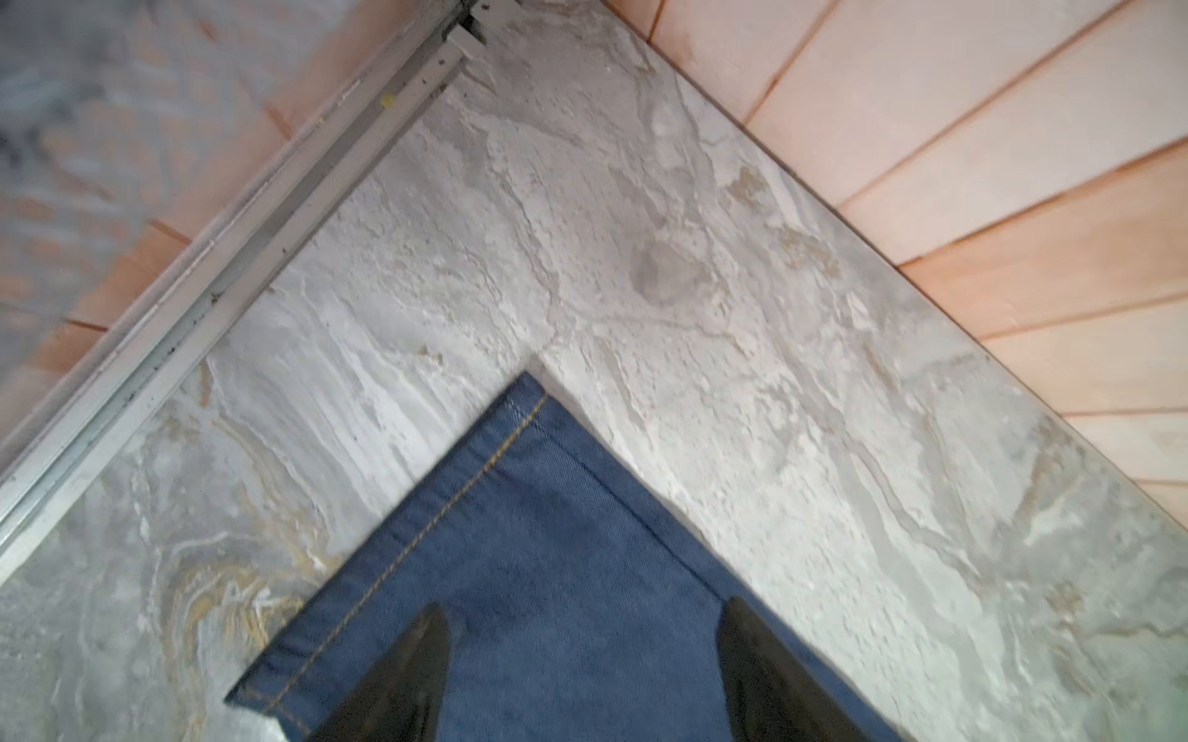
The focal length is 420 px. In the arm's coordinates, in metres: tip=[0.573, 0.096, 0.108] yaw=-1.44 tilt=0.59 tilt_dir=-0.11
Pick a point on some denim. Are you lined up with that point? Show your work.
Denim: pixel (579, 591)
Spot straight below the gripper: (545, 531)
Offset right in the image ≈ 0.016 m
Offset up in the image ≈ -0.024 m
Image right, in the arm's axes = (cos(yaw), sin(yaw)) = (cos(-1.44), sin(-1.44)) = (0.130, -0.991)
Image up, in the arm's axes = (-sin(yaw), cos(yaw)) = (0.991, 0.130)
Move = offset right · image right + offset up · image up = 0.016 · (0.130, -0.991) + (-0.024) · (0.991, 0.130) = (-0.022, -0.019) m
New position = tip + move = (0.573, 0.096) + (-0.022, -0.019) = (0.551, 0.077) m
Length of the move = √((-0.022)² + (-0.019)²) = 0.029 m
Lined up (within 0.02 m)? 0.029 ≥ 0.02, so no
